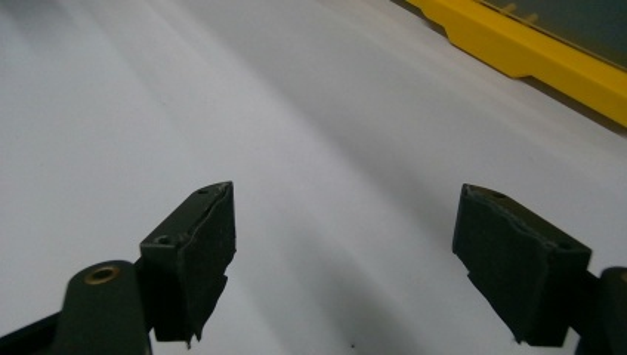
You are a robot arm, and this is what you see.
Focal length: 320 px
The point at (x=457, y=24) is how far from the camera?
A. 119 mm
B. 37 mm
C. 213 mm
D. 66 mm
C. 213 mm
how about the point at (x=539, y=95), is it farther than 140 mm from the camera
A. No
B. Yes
B. Yes
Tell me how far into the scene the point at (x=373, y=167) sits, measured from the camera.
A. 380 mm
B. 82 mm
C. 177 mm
C. 177 mm
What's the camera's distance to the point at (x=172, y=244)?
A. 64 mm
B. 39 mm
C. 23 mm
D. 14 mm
A. 64 mm
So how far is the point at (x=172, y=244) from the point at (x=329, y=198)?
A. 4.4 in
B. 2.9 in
A. 4.4 in
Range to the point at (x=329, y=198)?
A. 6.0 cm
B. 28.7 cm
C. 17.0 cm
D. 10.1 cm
C. 17.0 cm
